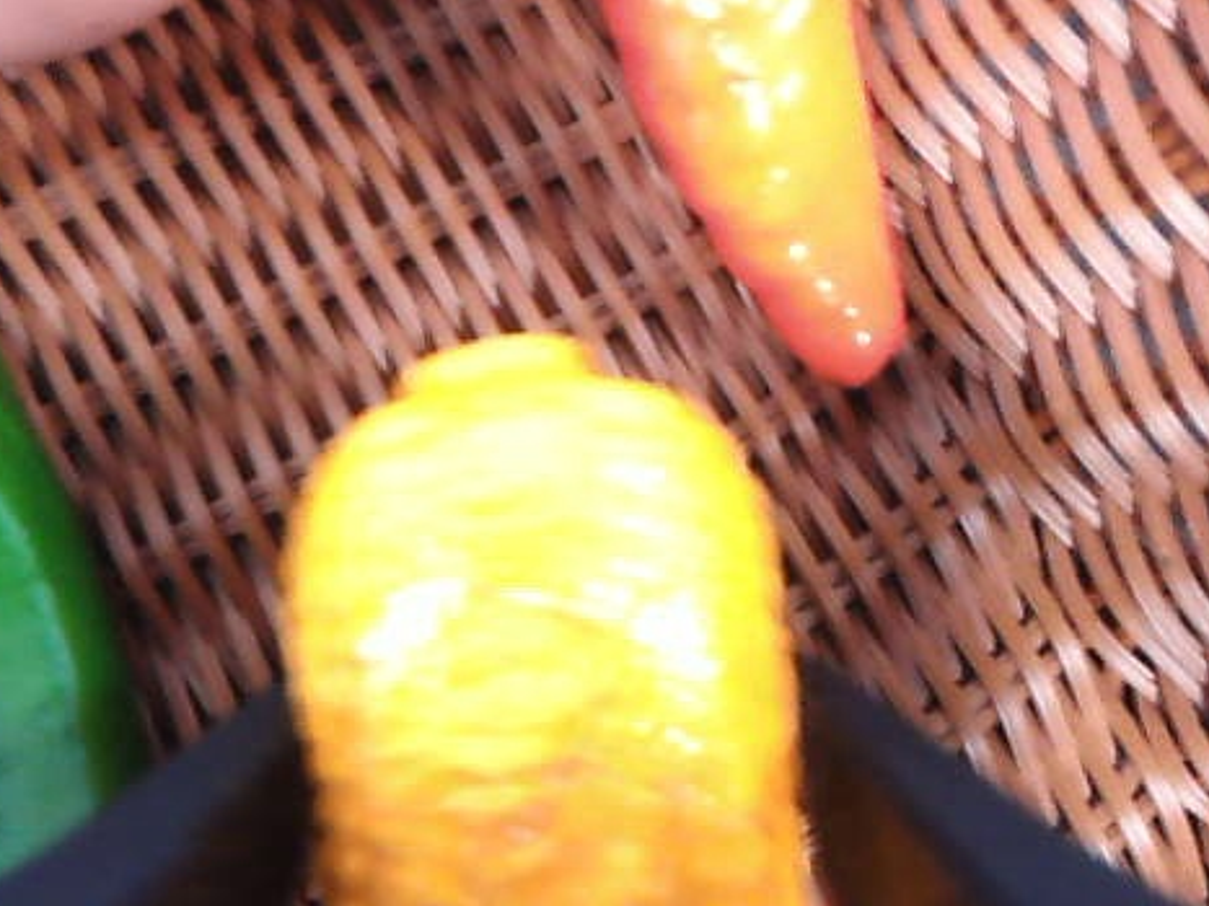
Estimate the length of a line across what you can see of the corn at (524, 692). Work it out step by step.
Actual size ≈ 4.3 cm
Endpoints: (297, 709), (795, 673)
Size in the image = √((795 − 297)² + (709 − 673)²) = 499 px
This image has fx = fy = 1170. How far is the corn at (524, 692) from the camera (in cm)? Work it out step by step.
Depth = focal length × actual size / size in the image = 1170 × 4.3 / 499 = 10.1 cm
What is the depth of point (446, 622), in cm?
9.3
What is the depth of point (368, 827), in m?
0.094
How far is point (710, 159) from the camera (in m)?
0.127
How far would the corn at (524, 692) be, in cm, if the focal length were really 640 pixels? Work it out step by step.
Depth = focal length × actual size / size in the image = 640 × 4.3 / 499 = 5.5 cm
